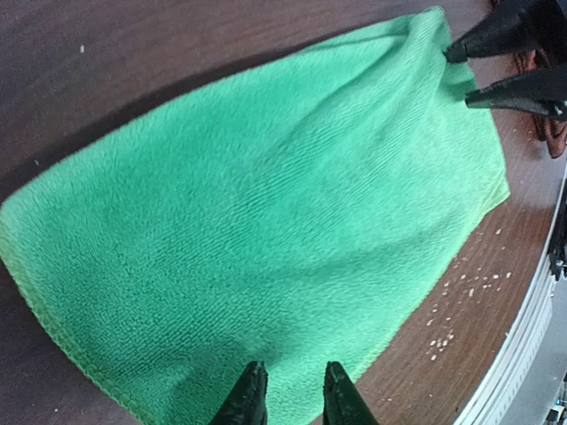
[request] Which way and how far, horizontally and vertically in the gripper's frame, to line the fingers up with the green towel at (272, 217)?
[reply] The gripper should go 0.9 cm left and 3.8 cm up.
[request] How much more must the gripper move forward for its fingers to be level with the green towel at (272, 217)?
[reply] Around 4.8 cm forward.
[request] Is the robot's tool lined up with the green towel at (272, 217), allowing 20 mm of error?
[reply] No
